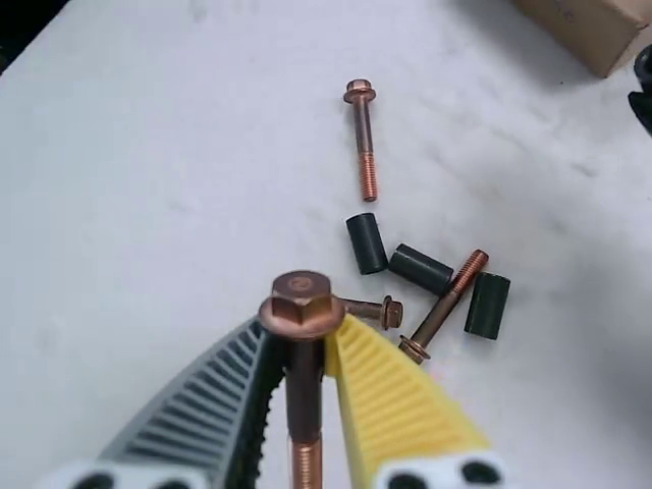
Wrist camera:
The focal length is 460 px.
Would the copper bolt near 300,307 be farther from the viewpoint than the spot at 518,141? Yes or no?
no
